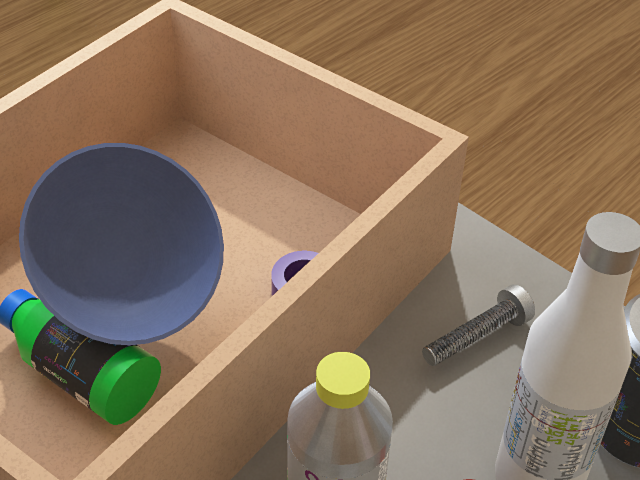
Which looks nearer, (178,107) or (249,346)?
(249,346)

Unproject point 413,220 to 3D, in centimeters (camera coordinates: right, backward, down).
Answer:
(6.8, -76.5, -1.4)

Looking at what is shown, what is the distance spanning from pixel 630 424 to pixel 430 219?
208 mm

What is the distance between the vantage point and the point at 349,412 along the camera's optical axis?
1.941 ft

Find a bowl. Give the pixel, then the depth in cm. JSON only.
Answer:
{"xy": [121, 243], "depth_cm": 76.3}

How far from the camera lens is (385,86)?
7.545 feet

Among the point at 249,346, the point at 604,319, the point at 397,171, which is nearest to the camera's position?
the point at 604,319

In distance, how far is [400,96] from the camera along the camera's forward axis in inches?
89.60

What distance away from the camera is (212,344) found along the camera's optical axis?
0.785 m

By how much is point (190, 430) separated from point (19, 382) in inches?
7.55

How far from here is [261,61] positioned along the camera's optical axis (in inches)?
33.68

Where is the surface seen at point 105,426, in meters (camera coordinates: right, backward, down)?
(-0.148, -0.731, 0.129)

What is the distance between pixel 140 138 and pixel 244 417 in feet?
1.143

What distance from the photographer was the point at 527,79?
91.76 inches

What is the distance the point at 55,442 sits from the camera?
0.721 metres

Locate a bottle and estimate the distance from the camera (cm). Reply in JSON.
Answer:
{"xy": [573, 362], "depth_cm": 59.2}

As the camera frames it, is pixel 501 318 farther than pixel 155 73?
No

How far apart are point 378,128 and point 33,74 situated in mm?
1651

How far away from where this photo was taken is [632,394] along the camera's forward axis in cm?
67.6
